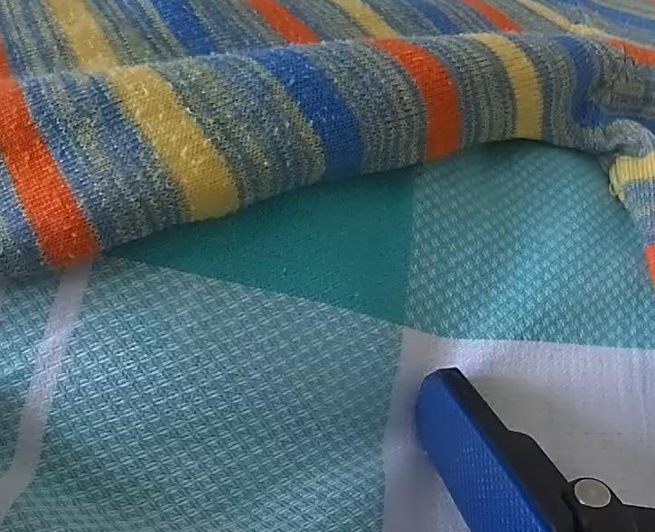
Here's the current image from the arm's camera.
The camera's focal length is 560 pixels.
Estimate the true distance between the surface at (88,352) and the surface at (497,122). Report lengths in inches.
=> 4.2 in.
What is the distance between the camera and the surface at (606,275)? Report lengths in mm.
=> 129 mm.
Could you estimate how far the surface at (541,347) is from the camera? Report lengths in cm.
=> 11.4 cm.
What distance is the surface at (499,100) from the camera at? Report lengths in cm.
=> 13.0 cm.
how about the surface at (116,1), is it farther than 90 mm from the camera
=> Yes.
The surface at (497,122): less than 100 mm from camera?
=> No.
